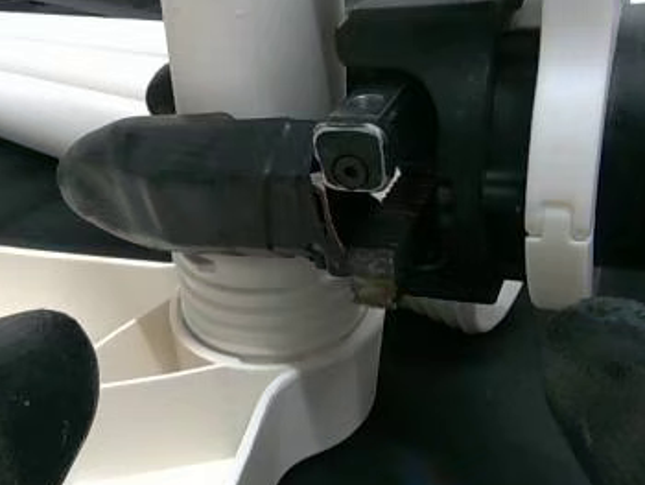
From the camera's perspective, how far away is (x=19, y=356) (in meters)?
0.08

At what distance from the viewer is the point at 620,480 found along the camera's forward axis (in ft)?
0.27

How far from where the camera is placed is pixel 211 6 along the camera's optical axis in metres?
0.14

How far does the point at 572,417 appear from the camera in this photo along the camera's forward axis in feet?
0.31

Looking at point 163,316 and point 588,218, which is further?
point 163,316

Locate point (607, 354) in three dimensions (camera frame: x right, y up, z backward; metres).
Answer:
(0.032, -0.013, -0.086)

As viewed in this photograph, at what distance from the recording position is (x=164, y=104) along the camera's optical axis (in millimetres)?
164

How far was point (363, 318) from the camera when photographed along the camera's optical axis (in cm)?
18.7

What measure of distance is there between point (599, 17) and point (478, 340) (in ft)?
0.42

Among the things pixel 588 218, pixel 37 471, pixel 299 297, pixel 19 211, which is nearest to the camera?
pixel 37 471

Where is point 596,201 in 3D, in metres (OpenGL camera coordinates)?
(0.044, 0.006, -0.124)

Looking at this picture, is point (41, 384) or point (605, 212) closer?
point (41, 384)

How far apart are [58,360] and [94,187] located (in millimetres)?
67

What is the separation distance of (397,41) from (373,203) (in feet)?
0.09

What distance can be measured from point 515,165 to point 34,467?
8.7 cm

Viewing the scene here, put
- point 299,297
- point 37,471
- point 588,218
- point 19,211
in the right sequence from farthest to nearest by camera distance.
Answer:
point 19,211 > point 299,297 > point 588,218 > point 37,471

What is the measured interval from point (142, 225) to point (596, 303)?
0.279 feet

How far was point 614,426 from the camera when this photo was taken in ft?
0.27

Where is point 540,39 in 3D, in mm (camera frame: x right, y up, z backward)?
(32, 30, -115)

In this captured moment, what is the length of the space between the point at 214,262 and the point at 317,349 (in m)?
0.03

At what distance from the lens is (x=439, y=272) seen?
0.14 metres

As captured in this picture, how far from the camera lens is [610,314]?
90 millimetres
